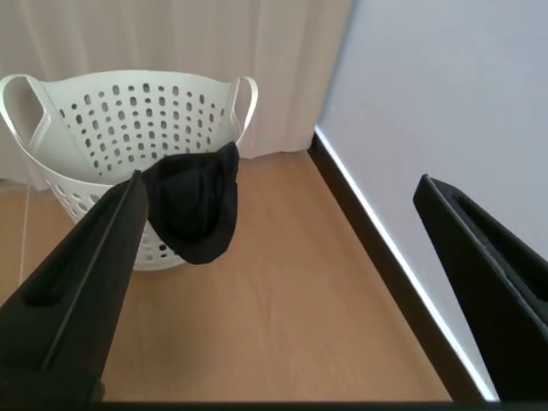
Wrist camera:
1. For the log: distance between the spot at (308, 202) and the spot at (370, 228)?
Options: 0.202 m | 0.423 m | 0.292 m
0.202 m
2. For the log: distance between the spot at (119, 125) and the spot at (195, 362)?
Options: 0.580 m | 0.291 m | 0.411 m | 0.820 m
0.580 m
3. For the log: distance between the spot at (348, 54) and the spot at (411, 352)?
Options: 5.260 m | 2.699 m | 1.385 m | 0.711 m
0.711 m
